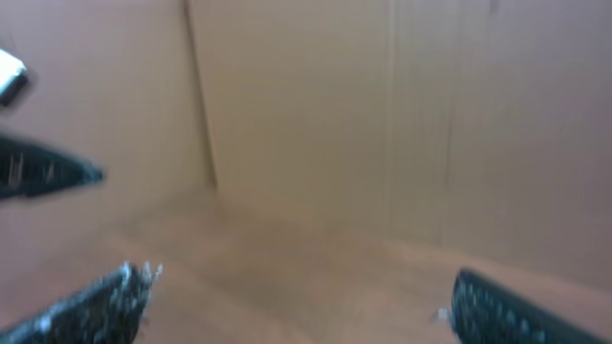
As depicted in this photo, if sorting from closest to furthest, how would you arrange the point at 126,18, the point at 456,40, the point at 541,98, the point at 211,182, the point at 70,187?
the point at 70,187
the point at 541,98
the point at 456,40
the point at 126,18
the point at 211,182

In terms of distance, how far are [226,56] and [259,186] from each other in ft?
1.464

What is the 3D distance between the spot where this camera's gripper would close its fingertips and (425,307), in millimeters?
626

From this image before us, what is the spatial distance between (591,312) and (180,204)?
1.164 meters

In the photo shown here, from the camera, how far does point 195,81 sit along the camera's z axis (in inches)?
45.79

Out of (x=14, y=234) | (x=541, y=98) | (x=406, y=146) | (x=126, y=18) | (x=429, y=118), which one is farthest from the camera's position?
(x=126, y=18)

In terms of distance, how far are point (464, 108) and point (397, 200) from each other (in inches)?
10.41

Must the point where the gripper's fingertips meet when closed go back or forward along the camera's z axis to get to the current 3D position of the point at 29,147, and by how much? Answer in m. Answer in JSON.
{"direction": "forward", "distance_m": 0.150}

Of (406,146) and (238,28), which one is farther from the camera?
(238,28)

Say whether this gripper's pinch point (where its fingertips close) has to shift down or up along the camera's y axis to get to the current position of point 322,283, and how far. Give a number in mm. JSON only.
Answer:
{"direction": "down", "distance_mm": 222}

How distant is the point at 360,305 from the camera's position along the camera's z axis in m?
0.634

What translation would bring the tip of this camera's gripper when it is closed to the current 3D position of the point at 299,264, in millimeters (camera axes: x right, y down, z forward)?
(-9, 200, 684)

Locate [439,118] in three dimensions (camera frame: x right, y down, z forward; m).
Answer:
(0.292, -0.111, 0.663)

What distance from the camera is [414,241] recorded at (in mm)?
774

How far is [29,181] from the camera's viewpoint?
9.75 inches

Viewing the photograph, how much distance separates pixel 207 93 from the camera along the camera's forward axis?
1122mm

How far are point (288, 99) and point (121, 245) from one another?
654mm

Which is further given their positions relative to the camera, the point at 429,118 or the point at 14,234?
the point at 14,234

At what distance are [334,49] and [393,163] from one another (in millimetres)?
320

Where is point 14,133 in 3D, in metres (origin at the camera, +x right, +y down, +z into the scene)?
(-0.714, -0.093, 0.761)

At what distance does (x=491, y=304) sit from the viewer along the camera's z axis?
75mm

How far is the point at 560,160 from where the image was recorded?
557 mm

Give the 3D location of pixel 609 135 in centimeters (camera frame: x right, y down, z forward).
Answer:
(50.7, -5.9, 51.0)

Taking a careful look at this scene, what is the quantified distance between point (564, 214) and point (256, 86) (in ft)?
2.687

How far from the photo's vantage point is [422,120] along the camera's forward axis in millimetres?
686

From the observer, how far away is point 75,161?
266mm

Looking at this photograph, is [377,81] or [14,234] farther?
[14,234]
